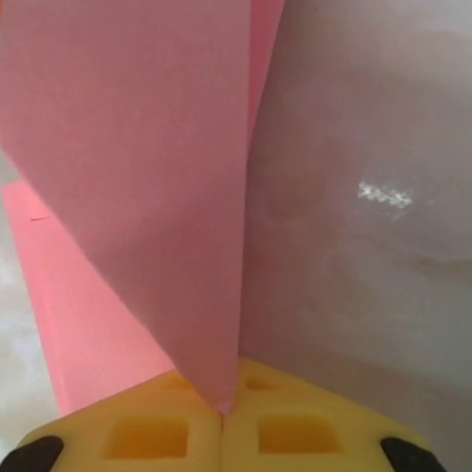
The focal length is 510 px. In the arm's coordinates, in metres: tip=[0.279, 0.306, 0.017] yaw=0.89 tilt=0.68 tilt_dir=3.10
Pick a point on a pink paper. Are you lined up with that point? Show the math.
Pink paper: at (100, 353)
Where the gripper would land if lowered straight down: (245, 370)
Gap right in the picture ~ -0.035 m
Gap up in the picture ~ 0.001 m
Picture right, in the arm's axes = (cos(yaw), sin(yaw)) = (cos(0.89), sin(0.89)) = (0.629, 0.777)
Picture up, in the arm's axes = (-sin(yaw), cos(yaw)) = (-0.777, 0.629)
Move = gap right * picture right + gap up * picture up = -0.035 * (0.629, 0.777) + 0.001 * (-0.777, 0.629) = (-0.023, -0.027) m
New position = tip + move = (0.279, 0.306) + (-0.023, -0.027) = (0.256, 0.279) m
Length of the move = sqrt((-0.023)**2 + (-0.027)**2) = 0.035 m
Lined up (within 0.02 m)? 0.035 >= 0.02, so no
